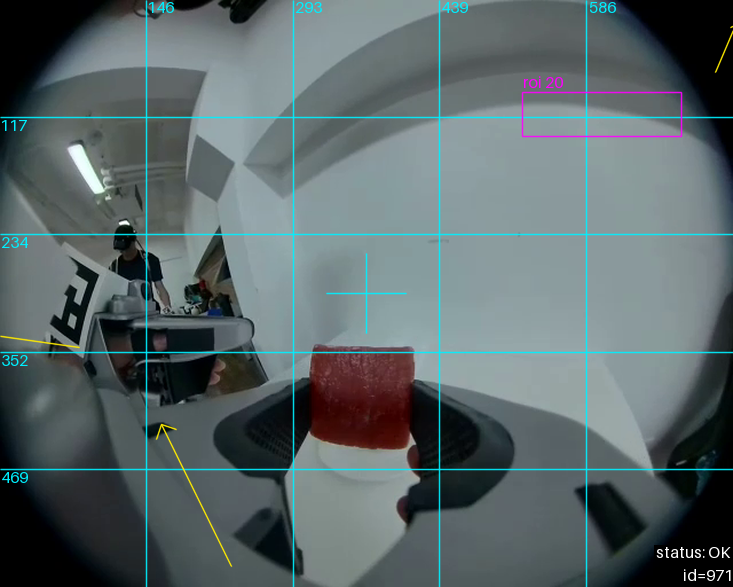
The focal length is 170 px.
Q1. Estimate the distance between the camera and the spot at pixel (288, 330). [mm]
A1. 674 mm.

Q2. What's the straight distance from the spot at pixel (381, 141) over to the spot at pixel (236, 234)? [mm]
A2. 615 mm.

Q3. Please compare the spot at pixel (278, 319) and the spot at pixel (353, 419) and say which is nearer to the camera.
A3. The spot at pixel (353, 419).

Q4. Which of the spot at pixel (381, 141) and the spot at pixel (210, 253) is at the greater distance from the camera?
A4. The spot at pixel (210, 253).

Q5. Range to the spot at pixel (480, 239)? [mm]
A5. 308 mm.

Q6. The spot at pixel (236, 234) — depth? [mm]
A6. 574 mm.

